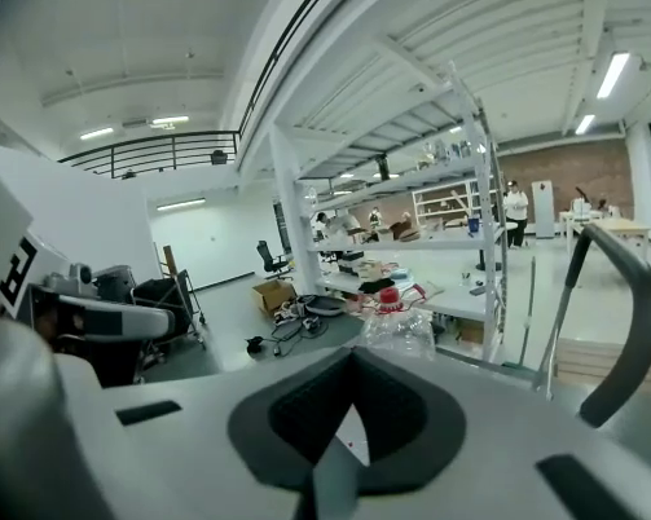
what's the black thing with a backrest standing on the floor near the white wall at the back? it's an office chair.
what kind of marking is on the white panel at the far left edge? a black and white blocky square marker
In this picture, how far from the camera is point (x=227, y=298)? approx. 3.78 metres
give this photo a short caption gripper's view of a cluttered workshop
